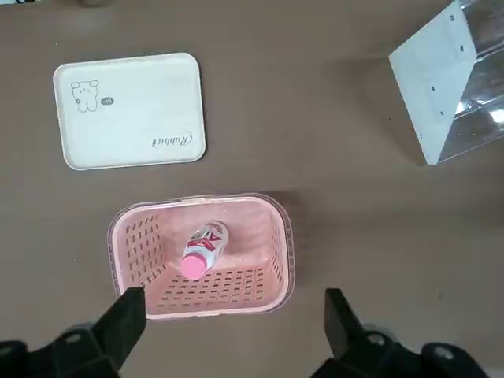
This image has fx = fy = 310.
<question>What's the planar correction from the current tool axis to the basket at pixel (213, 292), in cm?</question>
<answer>7.3 cm left and 18.7 cm down</answer>
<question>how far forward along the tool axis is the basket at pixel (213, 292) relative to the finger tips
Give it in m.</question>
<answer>0.395 m</answer>
